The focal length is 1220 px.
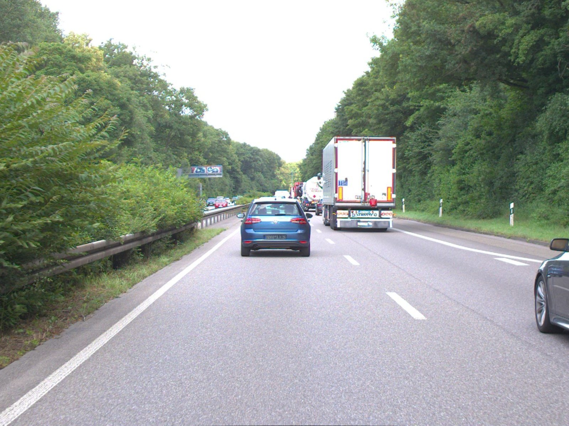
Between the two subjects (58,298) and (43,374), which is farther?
(58,298)

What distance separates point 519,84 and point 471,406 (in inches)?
2420

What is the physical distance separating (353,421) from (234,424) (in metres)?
0.81

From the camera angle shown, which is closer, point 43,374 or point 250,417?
point 250,417

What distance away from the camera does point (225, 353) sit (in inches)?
464

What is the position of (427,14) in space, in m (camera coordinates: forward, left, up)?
(57.95, -6.79, 9.39)

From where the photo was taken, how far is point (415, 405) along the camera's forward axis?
8918 mm

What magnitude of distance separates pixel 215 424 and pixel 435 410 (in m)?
1.60

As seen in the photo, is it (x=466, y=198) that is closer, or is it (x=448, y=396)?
(x=448, y=396)

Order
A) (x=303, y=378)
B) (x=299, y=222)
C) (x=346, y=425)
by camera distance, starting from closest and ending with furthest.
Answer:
(x=346, y=425) < (x=303, y=378) < (x=299, y=222)

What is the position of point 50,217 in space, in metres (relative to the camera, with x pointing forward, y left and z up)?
(12.63, 2.42, -0.05)

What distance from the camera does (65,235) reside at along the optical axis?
13762 mm

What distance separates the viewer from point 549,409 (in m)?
8.74

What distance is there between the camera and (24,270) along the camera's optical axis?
1146 centimetres

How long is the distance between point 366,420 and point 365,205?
42.4m

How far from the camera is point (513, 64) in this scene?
56.5m

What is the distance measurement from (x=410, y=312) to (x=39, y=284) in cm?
477

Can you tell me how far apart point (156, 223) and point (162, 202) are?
2.36 meters

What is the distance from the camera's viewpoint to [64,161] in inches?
530

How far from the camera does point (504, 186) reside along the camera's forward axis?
63.4m

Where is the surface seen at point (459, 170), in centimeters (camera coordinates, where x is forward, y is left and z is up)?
(7718, -1107, 265)

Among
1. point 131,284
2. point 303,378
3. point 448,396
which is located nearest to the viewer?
point 448,396

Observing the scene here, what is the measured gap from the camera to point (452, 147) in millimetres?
77035
